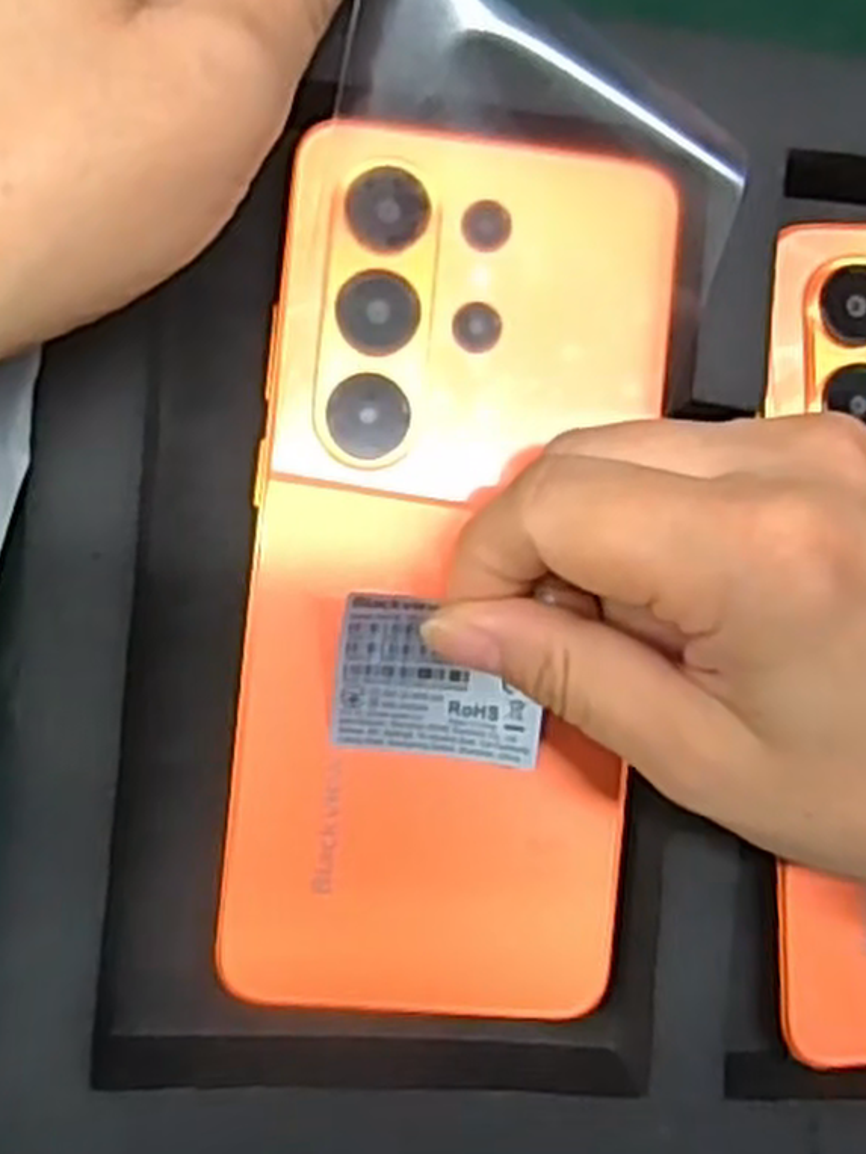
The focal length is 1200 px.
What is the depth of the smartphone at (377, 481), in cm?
23.5
